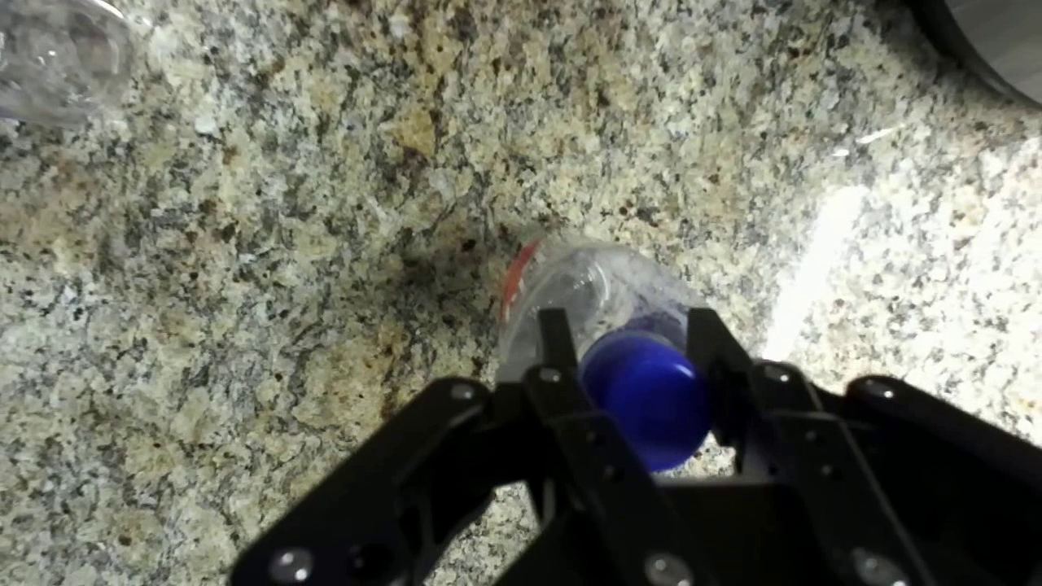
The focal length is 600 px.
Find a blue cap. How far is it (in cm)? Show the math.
Location: (641, 381)
Edge pixels: (604, 335), (696, 449)
Apparent span = sqrt((696 - 604)^2 + (449 - 335)^2) = 146 px
Actual span: about 3.5 cm
Distance from the camera = focal length * actual span / apparent span = 600 * 3.5 / 146 = 14.4 cm
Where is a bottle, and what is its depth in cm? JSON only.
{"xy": [623, 299], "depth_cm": 18.2}
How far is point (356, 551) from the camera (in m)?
0.08
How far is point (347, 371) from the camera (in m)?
0.32
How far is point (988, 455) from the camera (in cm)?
9.9
